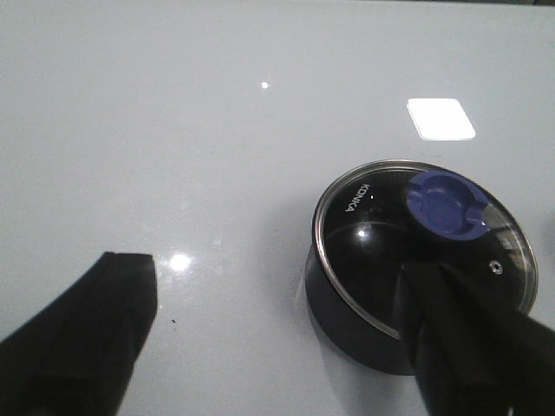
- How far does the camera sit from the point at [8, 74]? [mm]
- Roughly 546 millimeters.
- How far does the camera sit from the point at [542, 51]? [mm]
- Roughly 712 millimeters.
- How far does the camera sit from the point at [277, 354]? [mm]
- Roughly 359 millimeters.
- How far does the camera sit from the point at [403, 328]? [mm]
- Roughly 103 millimeters.
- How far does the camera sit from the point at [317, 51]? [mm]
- Roughly 650 millimeters.
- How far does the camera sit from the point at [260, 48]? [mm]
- Roughly 638 millimeters.
